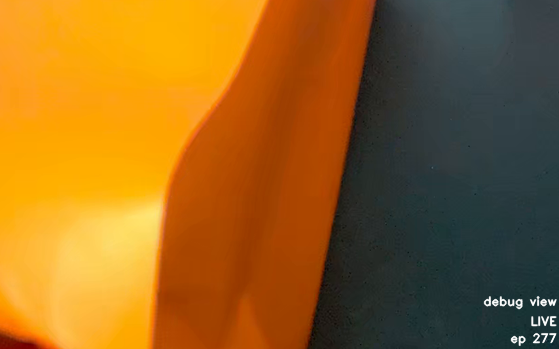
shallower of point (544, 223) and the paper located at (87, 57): The paper located at (87, 57).
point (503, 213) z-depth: 12.0 centimeters.
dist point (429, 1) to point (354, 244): 8.5 centimeters.
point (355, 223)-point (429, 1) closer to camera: Point (355, 223).
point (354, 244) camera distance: 12.4 centimeters.
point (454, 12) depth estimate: 15.2 centimeters.
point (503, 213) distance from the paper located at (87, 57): 10.2 centimeters.
